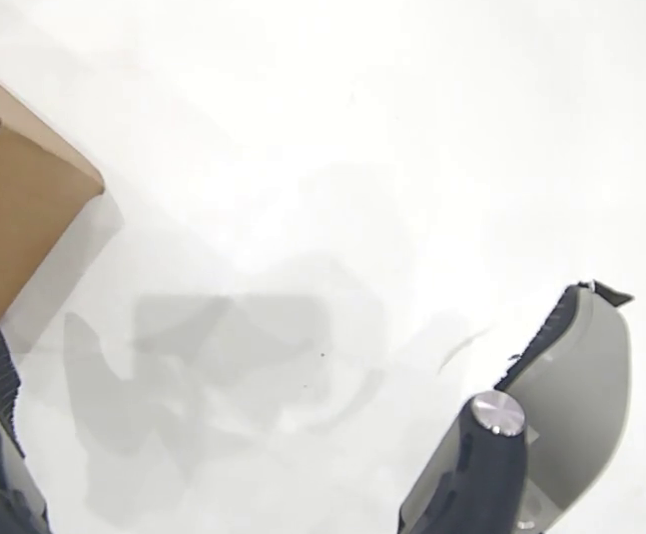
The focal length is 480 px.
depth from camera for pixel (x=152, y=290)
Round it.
~16 centimeters
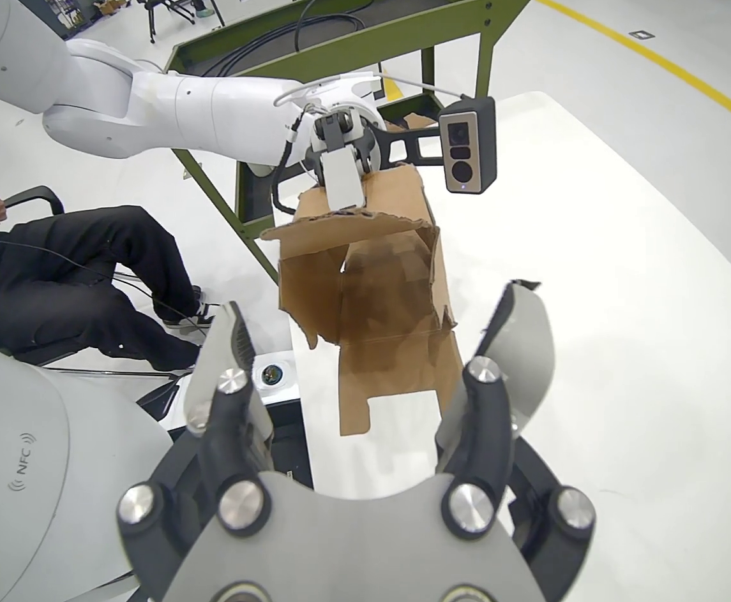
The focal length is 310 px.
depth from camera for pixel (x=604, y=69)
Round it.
~157 centimeters
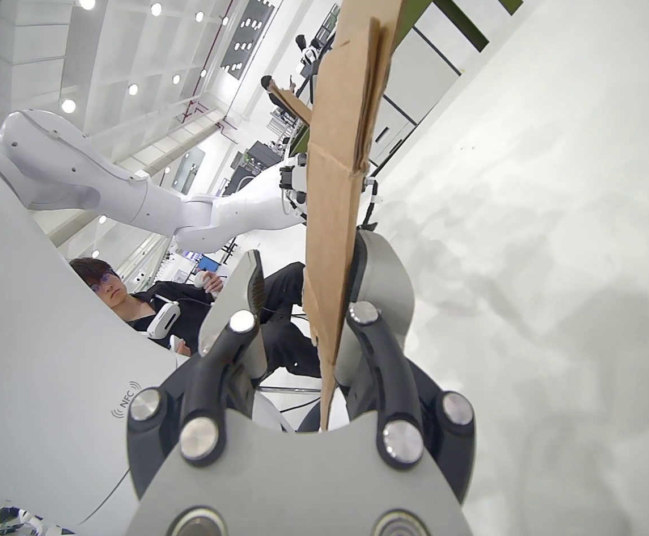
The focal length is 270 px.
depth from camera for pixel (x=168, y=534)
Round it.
~4 centimeters
